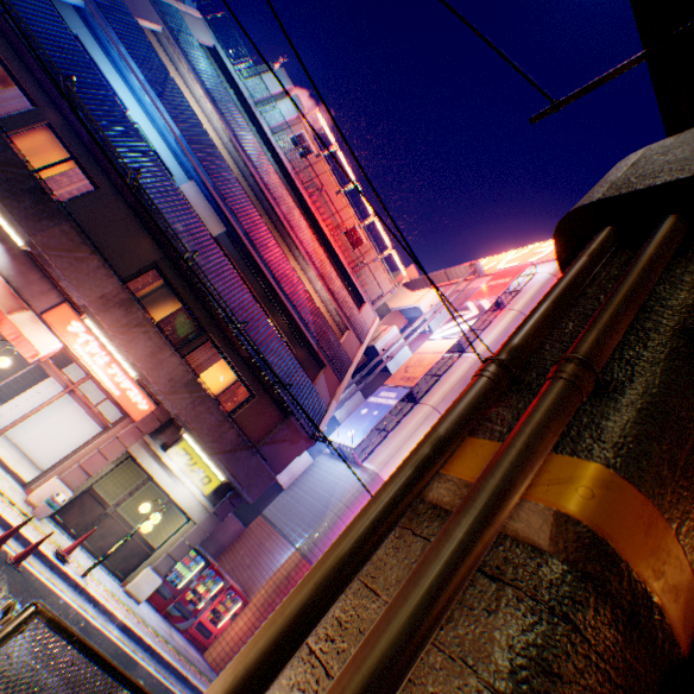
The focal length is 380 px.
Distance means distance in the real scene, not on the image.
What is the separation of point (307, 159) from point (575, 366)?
22493 millimetres

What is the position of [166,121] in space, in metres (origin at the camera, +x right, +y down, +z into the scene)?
(-6.53, -8.17, 13.97)

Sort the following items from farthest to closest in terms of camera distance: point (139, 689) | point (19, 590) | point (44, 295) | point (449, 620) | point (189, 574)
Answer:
point (189, 574), point (44, 295), point (19, 590), point (139, 689), point (449, 620)

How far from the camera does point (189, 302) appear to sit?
13411mm

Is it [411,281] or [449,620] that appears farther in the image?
[411,281]

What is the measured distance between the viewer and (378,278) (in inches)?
987

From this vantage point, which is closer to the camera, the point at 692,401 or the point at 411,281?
the point at 692,401

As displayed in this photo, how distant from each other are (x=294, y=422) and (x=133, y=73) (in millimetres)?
13485

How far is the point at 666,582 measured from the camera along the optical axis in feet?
5.60

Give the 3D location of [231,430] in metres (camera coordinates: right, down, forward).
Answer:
(-3.86, 2.78, 12.67)

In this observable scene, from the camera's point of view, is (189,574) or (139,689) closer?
(139,689)

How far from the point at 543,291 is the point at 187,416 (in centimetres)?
2225

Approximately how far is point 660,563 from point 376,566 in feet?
4.53

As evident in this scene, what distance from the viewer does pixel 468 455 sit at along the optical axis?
7.80ft

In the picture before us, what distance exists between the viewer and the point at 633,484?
1793 millimetres

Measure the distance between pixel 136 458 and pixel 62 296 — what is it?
5.34m

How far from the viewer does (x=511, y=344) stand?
276 cm

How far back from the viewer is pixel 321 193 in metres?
22.0

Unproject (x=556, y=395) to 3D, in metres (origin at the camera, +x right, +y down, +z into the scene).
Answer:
(1.15, 0.26, 2.06)

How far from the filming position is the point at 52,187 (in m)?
11.8

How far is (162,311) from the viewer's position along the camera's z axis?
13521mm

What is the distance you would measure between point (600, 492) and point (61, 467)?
13866mm

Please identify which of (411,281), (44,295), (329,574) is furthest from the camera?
(411,281)
